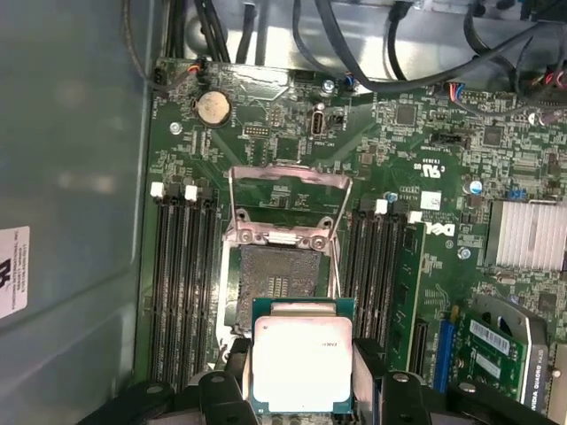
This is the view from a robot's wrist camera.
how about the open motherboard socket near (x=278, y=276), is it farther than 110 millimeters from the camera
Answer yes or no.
Yes
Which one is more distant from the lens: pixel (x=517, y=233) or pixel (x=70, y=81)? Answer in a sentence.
As for pixel (x=517, y=233) and pixel (x=70, y=81), the farther away is pixel (x=517, y=233).
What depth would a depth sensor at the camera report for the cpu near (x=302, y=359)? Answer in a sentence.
Along the camera's viewing axis, the cpu near (x=302, y=359) is 150 millimeters out.
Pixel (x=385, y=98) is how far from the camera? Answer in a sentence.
From where the picture was taken, pixel (x=385, y=98) is about 226 millimeters away.
